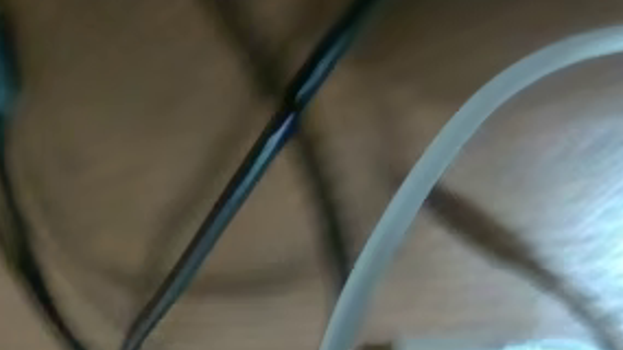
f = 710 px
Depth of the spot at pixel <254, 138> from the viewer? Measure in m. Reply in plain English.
The distance from the camera to the spot at pixel <254, 138> is 0.152 m.
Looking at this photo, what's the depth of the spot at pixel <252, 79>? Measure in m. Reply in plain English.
The spot at pixel <252, 79> is at a depth of 0.145 m.
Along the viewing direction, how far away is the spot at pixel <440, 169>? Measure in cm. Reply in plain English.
Along the camera's viewing axis, the spot at pixel <440, 169> is 13.2 cm out.
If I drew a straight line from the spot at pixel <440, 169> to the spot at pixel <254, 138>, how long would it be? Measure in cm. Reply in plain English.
The segment joining the spot at pixel <440, 169> and the spot at pixel <254, 138> has a length of 4.1 cm.
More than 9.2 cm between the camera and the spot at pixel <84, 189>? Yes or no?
Yes.
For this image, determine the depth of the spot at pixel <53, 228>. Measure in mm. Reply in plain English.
The spot at pixel <53, 228> lies at roughly 206 mm from the camera.
